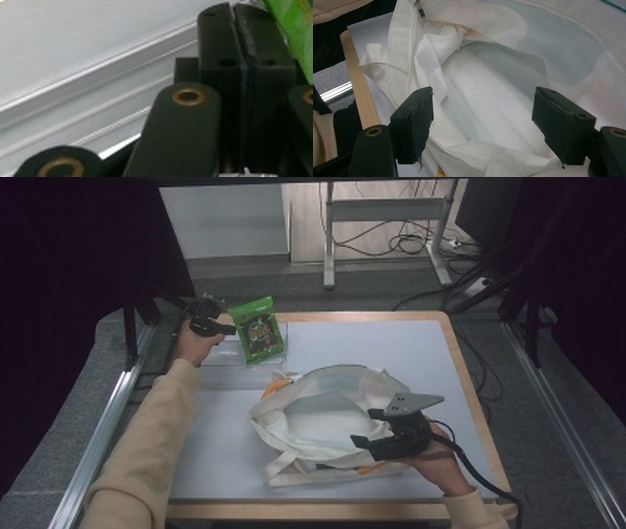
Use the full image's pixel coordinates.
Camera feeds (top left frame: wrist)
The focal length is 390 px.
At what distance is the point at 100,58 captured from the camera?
0.612ft

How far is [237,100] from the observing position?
0.084m

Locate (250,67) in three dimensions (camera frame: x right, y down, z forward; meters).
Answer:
(0.020, -0.004, 0.083)

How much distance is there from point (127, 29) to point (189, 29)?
3.0 centimetres

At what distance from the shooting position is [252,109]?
84mm

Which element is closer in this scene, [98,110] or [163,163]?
[163,163]

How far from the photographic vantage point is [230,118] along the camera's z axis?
0.280ft

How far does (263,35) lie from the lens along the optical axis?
0.091 m

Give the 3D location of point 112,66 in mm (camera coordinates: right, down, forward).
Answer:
(-20, -11, 185)

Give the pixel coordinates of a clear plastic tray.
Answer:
[45,92]

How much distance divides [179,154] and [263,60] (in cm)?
3.1

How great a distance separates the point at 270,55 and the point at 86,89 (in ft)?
0.374

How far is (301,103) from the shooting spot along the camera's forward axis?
75mm

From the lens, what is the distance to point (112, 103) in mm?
181

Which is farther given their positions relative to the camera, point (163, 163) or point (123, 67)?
point (123, 67)

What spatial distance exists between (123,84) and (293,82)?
0.110 metres

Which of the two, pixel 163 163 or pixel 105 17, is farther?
pixel 105 17

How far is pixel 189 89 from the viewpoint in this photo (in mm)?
80
